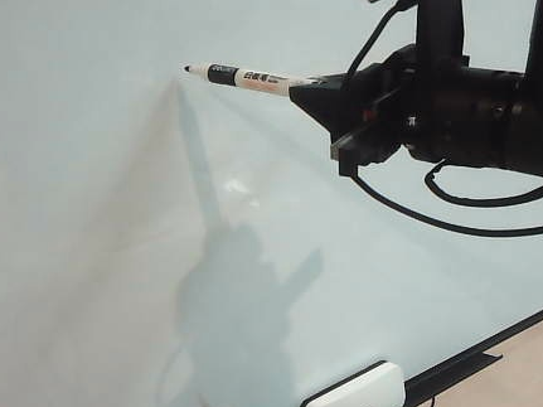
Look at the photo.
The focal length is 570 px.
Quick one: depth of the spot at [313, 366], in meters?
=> 0.629 m
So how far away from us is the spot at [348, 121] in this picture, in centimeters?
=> 35.4 cm
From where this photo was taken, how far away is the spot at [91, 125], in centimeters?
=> 47.3 cm
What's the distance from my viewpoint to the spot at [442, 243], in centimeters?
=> 67.8 cm
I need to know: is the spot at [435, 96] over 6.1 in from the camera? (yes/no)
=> Yes
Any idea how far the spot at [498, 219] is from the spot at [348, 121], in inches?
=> 17.2 in
